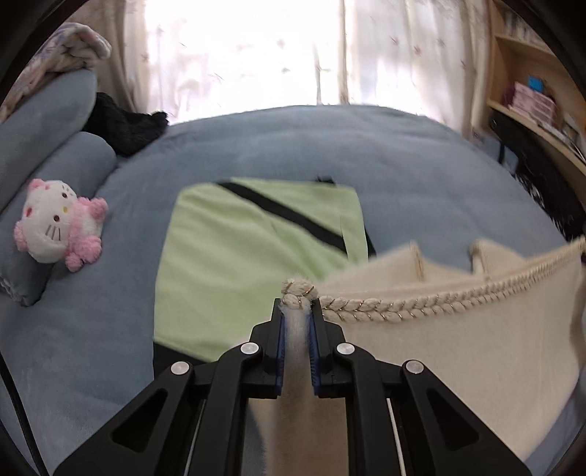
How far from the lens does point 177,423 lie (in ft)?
0.140

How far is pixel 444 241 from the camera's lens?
0.308 m

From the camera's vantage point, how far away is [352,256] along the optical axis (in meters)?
0.259

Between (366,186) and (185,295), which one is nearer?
(185,295)

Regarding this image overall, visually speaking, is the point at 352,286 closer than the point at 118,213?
Yes

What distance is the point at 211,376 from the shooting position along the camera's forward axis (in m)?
0.064

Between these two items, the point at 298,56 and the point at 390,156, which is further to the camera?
the point at 298,56

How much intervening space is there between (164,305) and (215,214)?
0.142 meters

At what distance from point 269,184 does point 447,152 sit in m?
0.607

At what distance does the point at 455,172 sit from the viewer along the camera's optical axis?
465mm

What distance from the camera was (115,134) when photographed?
0.566m

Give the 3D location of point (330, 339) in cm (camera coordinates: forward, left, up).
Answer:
(8.1, -1.4, -3.4)

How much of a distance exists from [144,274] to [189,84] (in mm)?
933

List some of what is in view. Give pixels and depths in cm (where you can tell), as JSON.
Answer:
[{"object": "folded green garment", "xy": [253, 264], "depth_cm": 25.4}, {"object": "plush toy", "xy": [59, 223]}, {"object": "cream garment", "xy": [457, 359], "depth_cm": 12.0}]

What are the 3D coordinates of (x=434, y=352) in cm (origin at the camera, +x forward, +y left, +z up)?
(12.5, -10.0, -7.2)

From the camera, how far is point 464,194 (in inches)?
15.82

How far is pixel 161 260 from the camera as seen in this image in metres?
0.249

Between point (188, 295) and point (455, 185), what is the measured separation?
576 millimetres
